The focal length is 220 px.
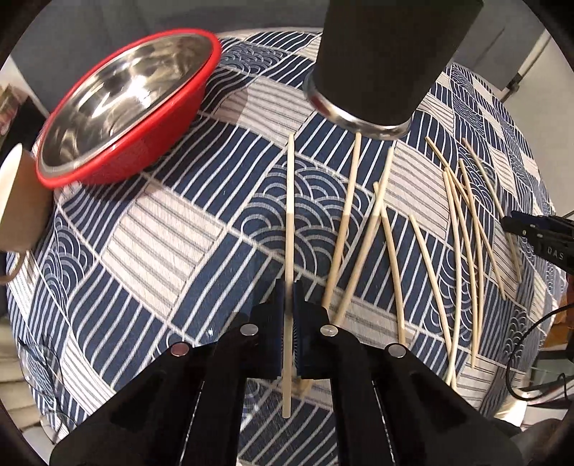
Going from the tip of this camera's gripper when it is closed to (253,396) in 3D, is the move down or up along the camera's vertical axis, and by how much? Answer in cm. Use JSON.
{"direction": "down", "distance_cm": 6.7}

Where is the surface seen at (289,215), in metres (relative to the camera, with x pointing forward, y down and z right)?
(0.143, -0.012, 0.002)

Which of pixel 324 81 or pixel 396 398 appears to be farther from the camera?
pixel 324 81

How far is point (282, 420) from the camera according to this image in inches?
4.11

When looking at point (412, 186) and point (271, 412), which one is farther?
point (412, 186)

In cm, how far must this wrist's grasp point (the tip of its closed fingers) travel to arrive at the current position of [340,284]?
3.5

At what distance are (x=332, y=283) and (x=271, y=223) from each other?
54 millimetres

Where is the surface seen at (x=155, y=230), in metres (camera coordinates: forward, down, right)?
(0.133, -0.002, -0.089)

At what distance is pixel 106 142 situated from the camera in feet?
0.262

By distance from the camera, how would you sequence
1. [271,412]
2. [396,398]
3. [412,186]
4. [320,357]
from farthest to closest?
[412,186], [271,412], [320,357], [396,398]

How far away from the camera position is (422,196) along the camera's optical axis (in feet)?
0.522

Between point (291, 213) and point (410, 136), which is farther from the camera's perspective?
point (410, 136)

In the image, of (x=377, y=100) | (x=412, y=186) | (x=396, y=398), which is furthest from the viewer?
(x=412, y=186)

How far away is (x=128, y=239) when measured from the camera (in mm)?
129

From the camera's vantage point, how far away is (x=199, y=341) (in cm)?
11.6

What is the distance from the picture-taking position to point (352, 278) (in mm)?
134

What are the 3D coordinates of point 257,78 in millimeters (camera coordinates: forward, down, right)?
(183, -157, -29)

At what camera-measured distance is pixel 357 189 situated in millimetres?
154

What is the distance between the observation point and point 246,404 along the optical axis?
0.349 feet

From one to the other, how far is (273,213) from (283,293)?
0.055m

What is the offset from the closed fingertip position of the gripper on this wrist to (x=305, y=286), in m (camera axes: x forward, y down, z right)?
(0.001, -0.002, 0.012)

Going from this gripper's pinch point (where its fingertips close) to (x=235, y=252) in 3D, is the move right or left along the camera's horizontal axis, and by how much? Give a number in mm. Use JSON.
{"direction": "left", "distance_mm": 31}

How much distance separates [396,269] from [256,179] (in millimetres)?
114

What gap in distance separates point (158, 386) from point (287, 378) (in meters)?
0.087

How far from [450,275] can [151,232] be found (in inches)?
9.07

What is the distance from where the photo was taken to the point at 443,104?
0.213 metres

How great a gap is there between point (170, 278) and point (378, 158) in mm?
180
